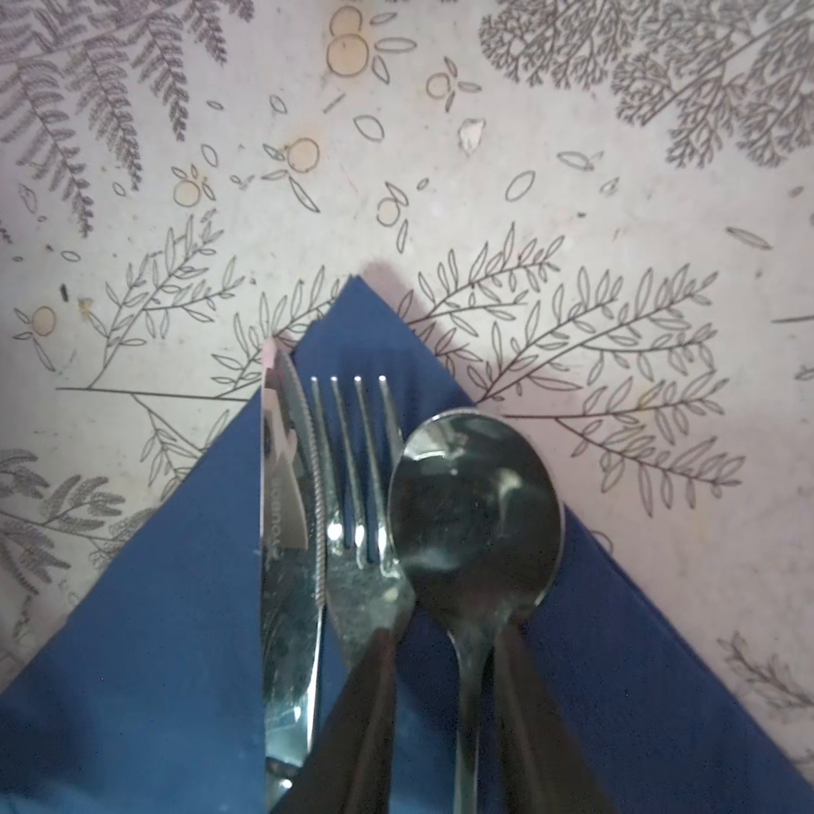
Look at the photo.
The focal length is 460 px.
In top-left-origin pixel coordinates, would checking whether the y of the knife seen at (290,453) is below the y of the fork seen at (367,589) numerically return true?
A: yes B: no
Answer:
A
For someone standing in front of the camera and facing it, is the napkin seen at (123,724) to their left or right?
A: left B: right
Answer:
B
